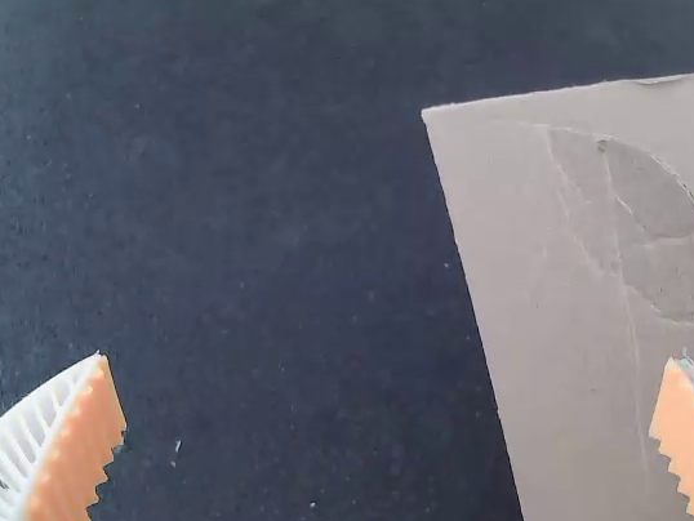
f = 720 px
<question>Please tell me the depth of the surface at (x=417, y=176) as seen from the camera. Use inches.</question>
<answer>13</answer>
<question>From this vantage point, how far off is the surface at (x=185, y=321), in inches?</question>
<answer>11</answer>
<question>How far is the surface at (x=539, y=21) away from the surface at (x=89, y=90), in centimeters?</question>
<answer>25</answer>
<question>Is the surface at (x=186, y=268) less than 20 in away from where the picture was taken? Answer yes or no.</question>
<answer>Yes</answer>
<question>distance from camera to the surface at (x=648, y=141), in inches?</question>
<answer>8</answer>
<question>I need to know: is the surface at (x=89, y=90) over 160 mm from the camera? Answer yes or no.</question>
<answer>Yes</answer>
